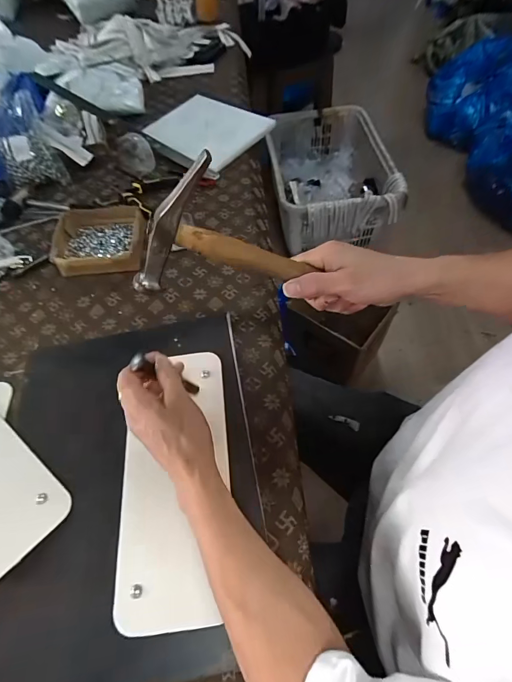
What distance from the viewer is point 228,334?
0.53 meters

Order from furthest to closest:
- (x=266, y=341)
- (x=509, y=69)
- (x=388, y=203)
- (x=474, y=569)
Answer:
(x=509, y=69)
(x=388, y=203)
(x=266, y=341)
(x=474, y=569)

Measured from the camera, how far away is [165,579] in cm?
36.7

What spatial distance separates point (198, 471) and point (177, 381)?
95 mm

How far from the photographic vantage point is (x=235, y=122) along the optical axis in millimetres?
852

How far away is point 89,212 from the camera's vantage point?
0.65 meters

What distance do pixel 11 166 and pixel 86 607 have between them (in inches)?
29.31

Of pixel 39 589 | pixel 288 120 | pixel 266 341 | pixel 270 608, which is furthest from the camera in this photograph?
pixel 288 120

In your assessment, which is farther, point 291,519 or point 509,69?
point 509,69

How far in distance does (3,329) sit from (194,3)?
1408 mm

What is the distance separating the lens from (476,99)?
180.0cm

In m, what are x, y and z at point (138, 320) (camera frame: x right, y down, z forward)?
(-0.179, -0.031, 0.557)

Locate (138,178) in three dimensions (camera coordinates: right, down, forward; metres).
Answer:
(-0.239, -0.331, 0.747)

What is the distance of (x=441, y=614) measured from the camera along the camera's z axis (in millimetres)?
206

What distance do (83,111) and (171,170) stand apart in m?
0.24

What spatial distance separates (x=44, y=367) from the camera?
1.636 feet

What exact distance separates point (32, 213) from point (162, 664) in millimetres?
727

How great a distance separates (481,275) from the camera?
1.249 ft

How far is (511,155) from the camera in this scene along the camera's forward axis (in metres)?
1.46

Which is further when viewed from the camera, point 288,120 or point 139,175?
point 288,120

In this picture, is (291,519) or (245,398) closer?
(291,519)

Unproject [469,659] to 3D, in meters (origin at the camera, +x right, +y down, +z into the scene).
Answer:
(0.103, 0.154, 0.177)

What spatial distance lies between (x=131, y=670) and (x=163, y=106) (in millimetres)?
1056
